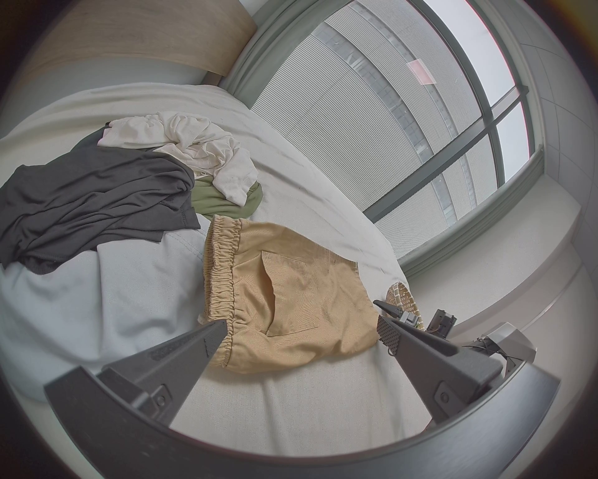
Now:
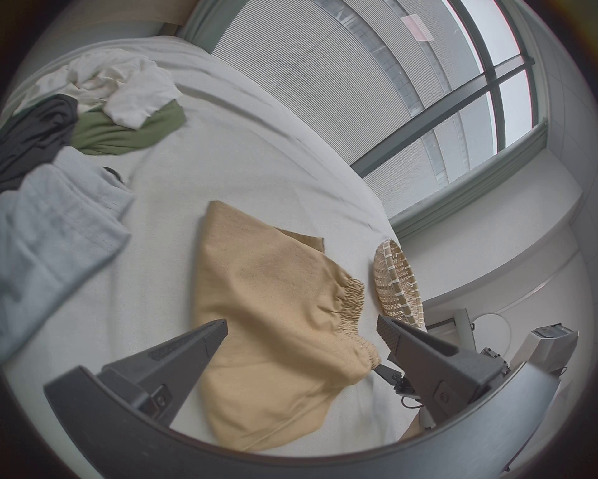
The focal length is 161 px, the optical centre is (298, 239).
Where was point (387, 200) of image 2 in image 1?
[397, 241]
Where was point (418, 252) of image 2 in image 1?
[426, 289]
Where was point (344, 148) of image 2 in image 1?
[358, 194]
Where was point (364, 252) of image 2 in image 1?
[378, 293]
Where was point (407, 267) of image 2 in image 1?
[413, 303]
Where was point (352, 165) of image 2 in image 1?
[365, 211]
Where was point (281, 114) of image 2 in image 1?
[312, 175]
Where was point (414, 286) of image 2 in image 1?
[419, 318]
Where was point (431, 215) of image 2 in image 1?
[438, 254]
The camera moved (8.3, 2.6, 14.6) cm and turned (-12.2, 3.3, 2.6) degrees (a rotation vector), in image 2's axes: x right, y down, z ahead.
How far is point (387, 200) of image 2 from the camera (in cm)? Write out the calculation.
In image 1: (397, 241)
Lens distortion: too large to triangulate
Depth ≈ 143.4 cm
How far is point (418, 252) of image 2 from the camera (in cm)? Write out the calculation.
In image 1: (426, 289)
Lens distortion: too large to triangulate
Depth ≈ 158.4 cm
